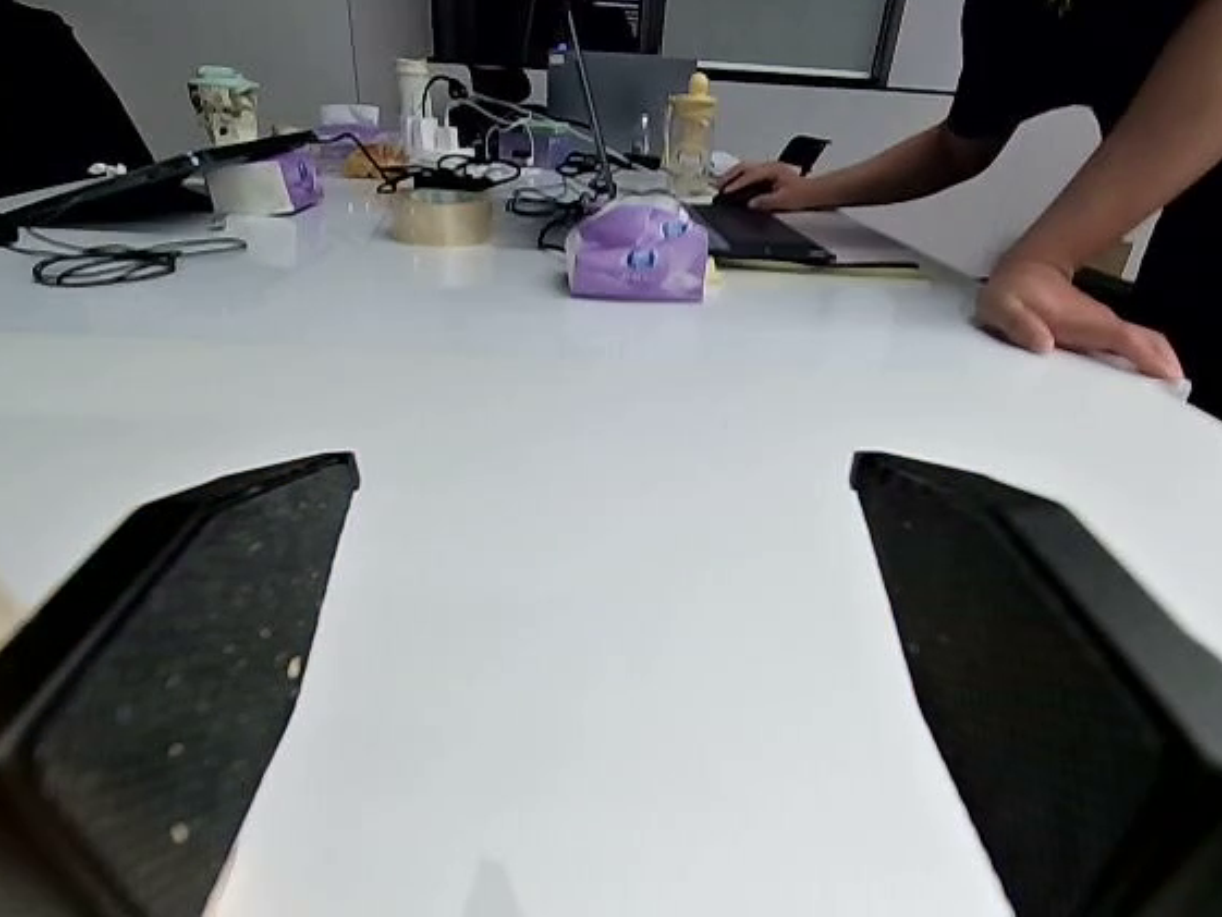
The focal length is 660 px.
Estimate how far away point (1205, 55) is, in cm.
47.0
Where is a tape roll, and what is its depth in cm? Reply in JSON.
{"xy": [430, 218], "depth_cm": 69.1}
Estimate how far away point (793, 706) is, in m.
0.200
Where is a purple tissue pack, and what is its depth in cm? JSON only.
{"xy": [637, 251], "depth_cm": 54.7}
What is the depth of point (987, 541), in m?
0.069
